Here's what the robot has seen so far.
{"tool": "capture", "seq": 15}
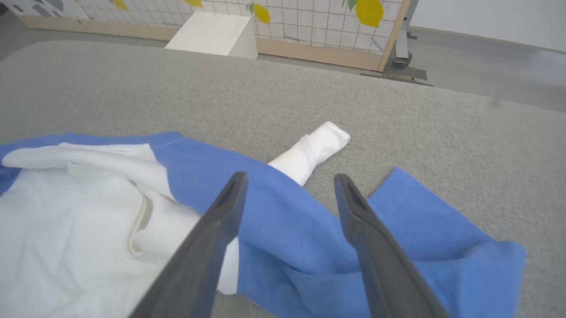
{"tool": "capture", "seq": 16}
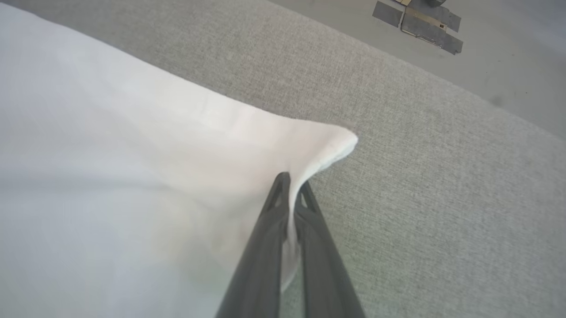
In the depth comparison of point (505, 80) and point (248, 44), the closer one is point (248, 44).
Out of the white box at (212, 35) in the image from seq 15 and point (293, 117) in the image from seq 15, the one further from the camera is the white box at (212, 35) in the image from seq 15.
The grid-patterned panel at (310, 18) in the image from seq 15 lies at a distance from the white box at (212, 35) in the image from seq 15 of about 30.4 cm.
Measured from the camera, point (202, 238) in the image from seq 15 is 7.1 cm away.
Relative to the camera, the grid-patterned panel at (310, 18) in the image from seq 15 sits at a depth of 64.8 cm.
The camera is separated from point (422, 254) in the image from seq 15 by 16.0 cm.
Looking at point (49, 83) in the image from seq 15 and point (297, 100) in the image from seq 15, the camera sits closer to point (297, 100) in the image from seq 15.
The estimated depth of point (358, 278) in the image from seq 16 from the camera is 10.7 cm.
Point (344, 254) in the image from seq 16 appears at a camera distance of 10.9 cm.
